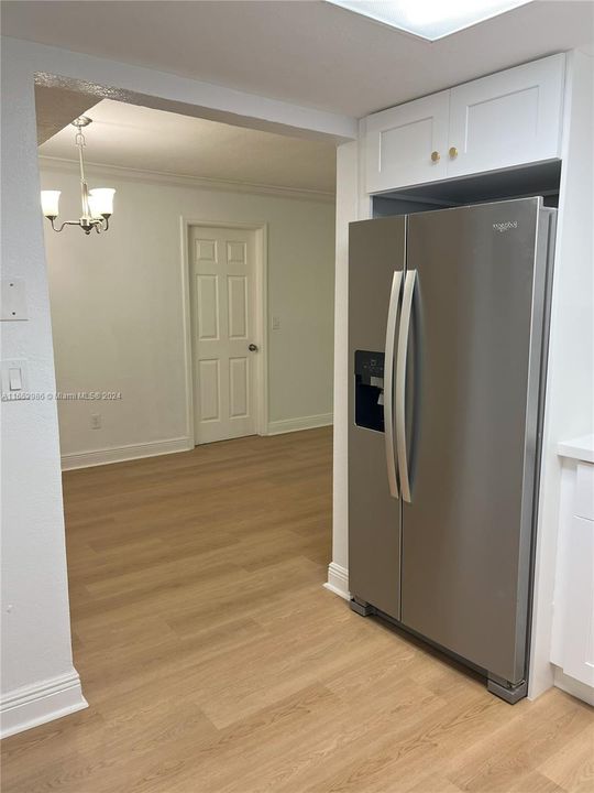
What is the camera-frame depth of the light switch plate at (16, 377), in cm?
189.6
